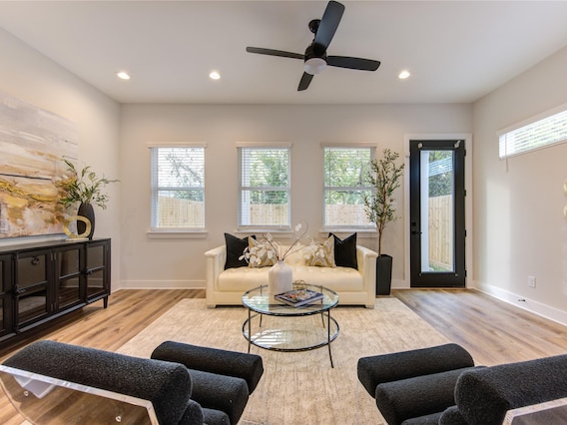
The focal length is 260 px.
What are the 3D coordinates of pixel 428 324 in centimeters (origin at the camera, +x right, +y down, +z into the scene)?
(157, 121, 281)

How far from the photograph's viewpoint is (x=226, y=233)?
12.6 feet

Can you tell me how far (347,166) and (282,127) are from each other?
1251mm

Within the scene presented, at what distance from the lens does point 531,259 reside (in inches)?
125

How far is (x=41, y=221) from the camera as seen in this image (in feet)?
9.74

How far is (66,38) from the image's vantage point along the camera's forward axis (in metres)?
2.75

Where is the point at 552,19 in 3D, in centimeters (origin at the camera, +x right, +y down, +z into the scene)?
(247, -178, 236)

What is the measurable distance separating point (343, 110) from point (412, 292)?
3063mm

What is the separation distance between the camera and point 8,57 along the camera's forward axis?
2.68m

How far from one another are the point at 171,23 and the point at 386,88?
2.79 metres

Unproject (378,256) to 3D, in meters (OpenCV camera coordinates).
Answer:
(1.42, 0.66, 3.89)

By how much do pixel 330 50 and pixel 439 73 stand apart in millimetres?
1522

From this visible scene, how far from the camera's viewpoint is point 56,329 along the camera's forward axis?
2.80m

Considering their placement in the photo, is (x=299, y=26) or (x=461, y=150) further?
(x=461, y=150)

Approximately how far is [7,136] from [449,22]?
4349mm

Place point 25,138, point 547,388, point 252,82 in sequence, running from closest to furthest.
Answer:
point 547,388 → point 25,138 → point 252,82

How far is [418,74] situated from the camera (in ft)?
10.9

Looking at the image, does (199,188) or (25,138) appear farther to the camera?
(199,188)

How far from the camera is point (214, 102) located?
4.23 meters

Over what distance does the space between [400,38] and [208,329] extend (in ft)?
11.7

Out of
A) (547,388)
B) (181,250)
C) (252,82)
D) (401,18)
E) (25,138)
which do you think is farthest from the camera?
(181,250)

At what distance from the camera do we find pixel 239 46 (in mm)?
2816

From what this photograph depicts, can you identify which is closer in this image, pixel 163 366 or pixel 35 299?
pixel 163 366
